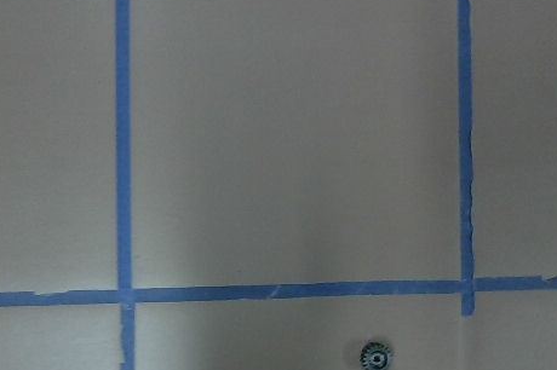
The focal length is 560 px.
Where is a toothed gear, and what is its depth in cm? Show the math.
Pixel: (377, 356)
Opposite edges: (361, 357), (391, 357)
Size in pixels = 391 − 361 = 30 px
Actual size ≈ 2.2 cm
Distance from the camera = focal length × actual size ÷ size in pixels = 560 × 2.2 ÷ 30 = 41.1 cm
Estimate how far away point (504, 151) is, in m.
0.405
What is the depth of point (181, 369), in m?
0.396
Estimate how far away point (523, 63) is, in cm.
40.7
